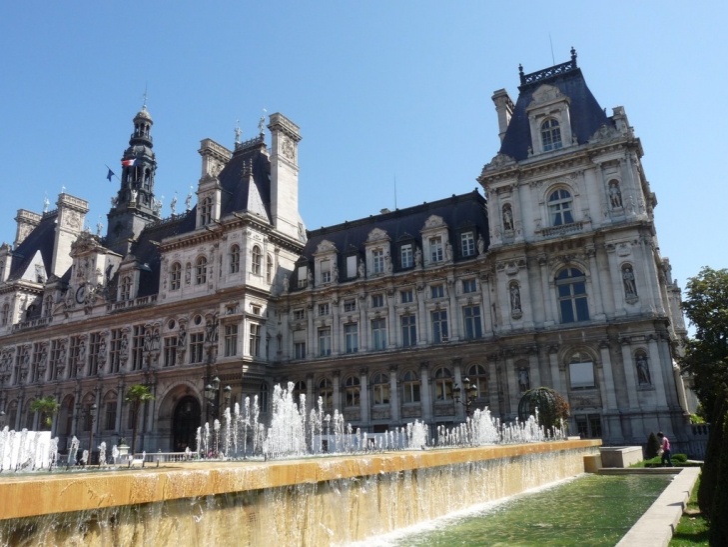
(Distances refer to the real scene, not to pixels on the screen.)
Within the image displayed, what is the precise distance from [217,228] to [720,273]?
3775cm

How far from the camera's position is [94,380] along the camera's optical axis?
52.4 meters

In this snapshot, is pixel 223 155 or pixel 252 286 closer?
pixel 252 286

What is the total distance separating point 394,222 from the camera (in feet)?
160

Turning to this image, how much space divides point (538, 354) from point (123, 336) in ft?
121

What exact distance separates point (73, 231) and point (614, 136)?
5998 cm

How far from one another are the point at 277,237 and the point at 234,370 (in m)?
12.4

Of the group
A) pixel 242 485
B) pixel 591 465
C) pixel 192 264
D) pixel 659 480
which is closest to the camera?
pixel 242 485

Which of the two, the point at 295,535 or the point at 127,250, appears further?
the point at 127,250

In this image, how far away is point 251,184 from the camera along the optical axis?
5076 centimetres

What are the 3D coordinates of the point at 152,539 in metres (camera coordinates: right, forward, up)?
(-2.53, 6.92, -3.18)

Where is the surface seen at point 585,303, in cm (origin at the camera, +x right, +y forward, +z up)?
(1386, 3611, -187)

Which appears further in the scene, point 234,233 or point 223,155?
point 223,155

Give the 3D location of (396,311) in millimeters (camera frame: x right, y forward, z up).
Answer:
(2504, 43904, -2884)

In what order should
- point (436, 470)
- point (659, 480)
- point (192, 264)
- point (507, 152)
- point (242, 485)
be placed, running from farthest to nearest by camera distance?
point (192, 264)
point (507, 152)
point (659, 480)
point (436, 470)
point (242, 485)

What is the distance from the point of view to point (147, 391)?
4683 cm

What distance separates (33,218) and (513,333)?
65.7 metres

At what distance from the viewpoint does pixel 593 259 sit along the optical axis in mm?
36081

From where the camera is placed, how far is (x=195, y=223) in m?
52.8

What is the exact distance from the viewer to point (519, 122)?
142 feet

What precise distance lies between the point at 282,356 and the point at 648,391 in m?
27.4

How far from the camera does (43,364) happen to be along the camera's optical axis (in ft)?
189

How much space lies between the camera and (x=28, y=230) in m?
73.9
